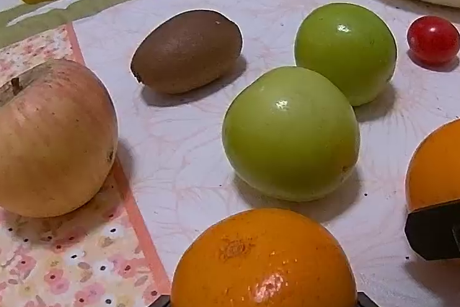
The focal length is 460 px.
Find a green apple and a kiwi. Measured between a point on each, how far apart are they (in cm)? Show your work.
Green apple: pixel (289, 128), depth ≈ 17.0 cm
Kiwi: pixel (196, 44), depth ≈ 24.1 cm
Difference in the image plane ≈ 7.4 cm
Depth difference = 24.1 − 17.0 = 7.1 cm
Total distance = √(difference in the image plane² + depth difference²) = √(7.4² + 7.1²) = 10.3 cm
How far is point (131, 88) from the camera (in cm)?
26.6
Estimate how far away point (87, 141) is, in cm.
18.1
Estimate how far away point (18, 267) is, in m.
0.189
